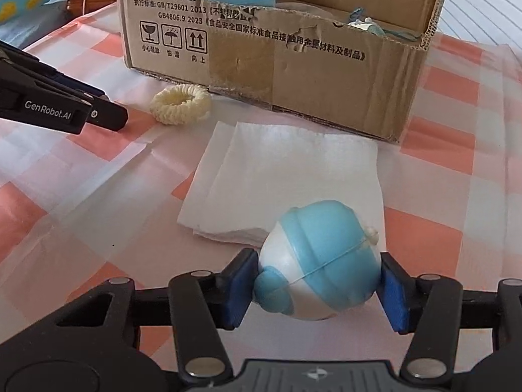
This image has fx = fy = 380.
To grasp the blue-and-white soft toy, the gripper must open about 1.6 inches.
A straight line from the white cloth located at (255, 173) to the cream scrunchie located at (179, 104) would be 3.9 inches long.
The white cloth located at (255, 173) sits 8.9 inches from the camera.
Of the cardboard box and the blue-and-white soft toy, the one farther from the camera is the cardboard box.
Looking through the camera, the cream scrunchie is about 10.8 inches away.
